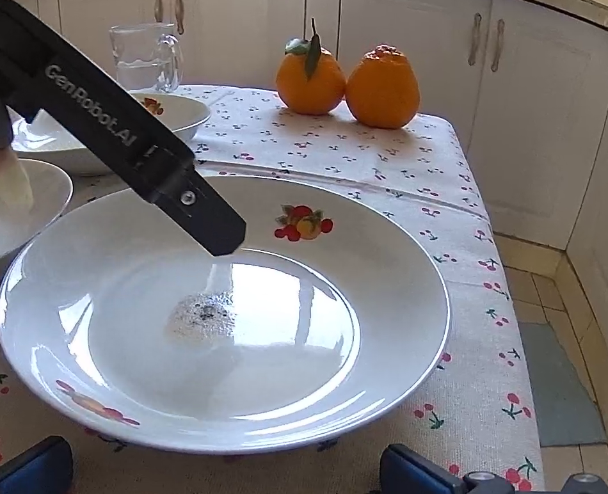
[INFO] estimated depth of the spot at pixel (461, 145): 1244 mm.
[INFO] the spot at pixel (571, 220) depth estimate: 1267 mm.
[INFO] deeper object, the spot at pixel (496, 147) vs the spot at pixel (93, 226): The spot at pixel (496, 147).
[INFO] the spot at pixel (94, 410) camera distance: 132 mm.
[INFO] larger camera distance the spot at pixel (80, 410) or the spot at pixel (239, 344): The spot at pixel (239, 344).
